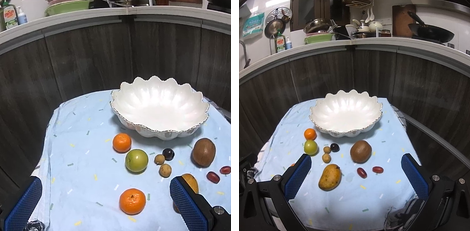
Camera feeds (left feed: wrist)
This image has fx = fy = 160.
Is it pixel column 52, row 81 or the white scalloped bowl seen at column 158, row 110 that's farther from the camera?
Pixel column 52, row 81.

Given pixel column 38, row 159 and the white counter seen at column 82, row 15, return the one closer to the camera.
The white counter seen at column 82, row 15.

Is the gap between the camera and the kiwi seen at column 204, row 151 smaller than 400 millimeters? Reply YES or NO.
YES.

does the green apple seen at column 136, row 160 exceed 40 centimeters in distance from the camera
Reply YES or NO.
NO.

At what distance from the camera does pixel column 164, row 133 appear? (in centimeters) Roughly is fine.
32 centimeters.

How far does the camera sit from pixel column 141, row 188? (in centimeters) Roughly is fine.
28 centimeters.

